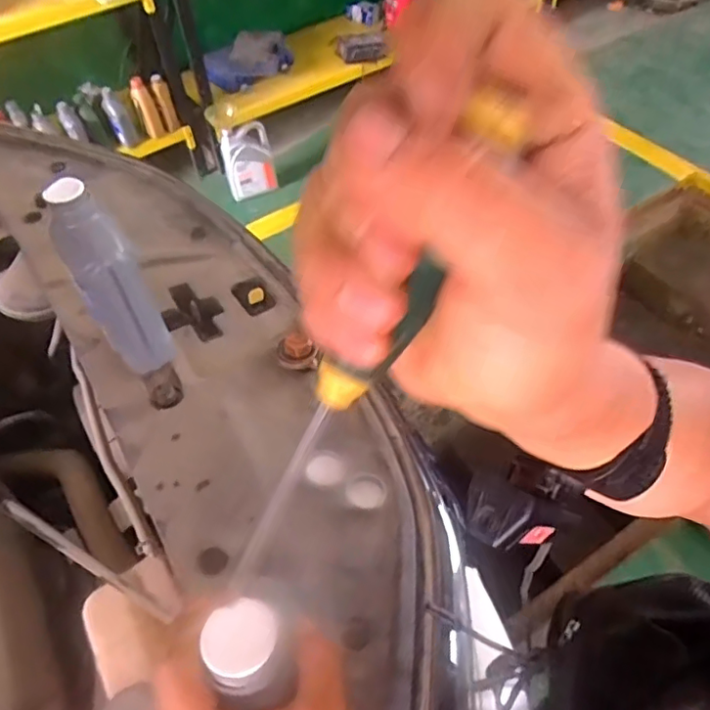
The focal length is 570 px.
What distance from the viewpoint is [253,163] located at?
7.329 ft

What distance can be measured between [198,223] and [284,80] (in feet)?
5.932

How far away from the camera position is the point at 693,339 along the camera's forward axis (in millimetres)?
1895

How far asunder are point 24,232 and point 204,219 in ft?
0.851

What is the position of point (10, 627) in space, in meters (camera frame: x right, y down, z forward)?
(-0.340, 0.269, 0.561)

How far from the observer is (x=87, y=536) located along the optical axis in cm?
68.6

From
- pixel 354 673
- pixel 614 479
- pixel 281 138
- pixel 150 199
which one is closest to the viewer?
pixel 614 479

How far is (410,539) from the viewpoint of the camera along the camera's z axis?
540 millimetres

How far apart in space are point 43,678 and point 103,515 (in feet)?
0.632

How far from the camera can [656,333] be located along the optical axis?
191.0 cm

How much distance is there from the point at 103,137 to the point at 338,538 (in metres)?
2.121

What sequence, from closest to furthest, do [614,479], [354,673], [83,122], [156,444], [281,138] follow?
1. [614,479]
2. [354,673]
3. [156,444]
4. [83,122]
5. [281,138]

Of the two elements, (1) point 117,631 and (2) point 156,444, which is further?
(2) point 156,444

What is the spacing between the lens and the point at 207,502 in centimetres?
55.6

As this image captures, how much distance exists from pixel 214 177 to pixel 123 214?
1.639m

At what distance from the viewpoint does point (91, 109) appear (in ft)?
6.919

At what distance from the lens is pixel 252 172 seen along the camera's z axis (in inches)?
88.53

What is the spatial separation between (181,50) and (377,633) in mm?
2207

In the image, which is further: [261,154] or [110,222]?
[261,154]

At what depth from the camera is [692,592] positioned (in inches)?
17.38

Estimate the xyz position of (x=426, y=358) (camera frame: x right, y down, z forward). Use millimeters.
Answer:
(23, 1, 185)

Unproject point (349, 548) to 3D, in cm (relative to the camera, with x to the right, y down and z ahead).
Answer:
(-0.5, 18.3, 53.9)
